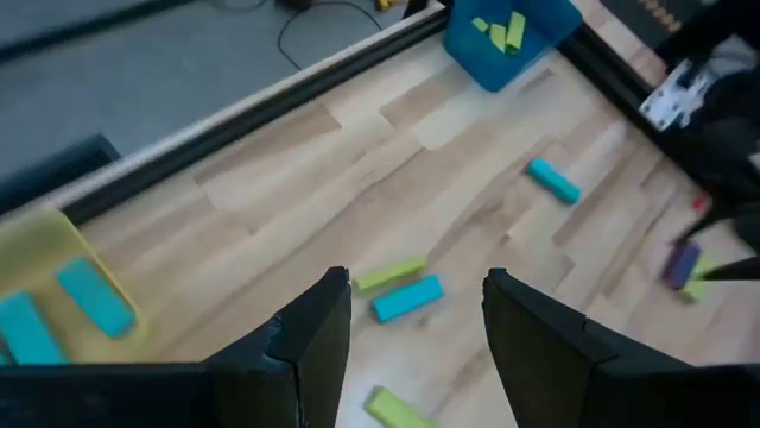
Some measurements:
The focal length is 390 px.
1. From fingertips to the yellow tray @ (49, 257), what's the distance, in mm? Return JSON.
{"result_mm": 371}
